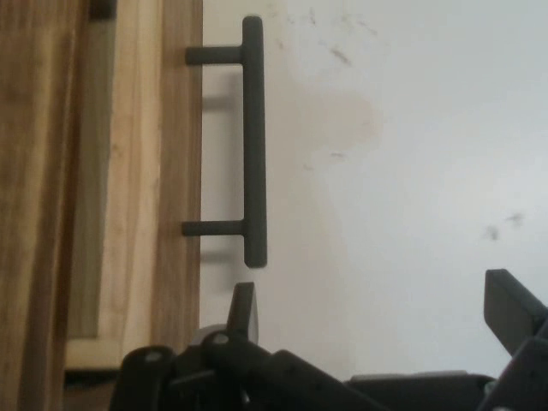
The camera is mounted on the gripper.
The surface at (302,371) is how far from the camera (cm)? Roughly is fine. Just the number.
11
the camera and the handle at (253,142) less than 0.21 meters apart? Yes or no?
No
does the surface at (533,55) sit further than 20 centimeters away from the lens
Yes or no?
Yes
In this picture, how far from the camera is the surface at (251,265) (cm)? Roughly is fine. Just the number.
34
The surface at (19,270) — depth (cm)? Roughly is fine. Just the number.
28
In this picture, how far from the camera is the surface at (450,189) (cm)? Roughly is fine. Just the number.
40
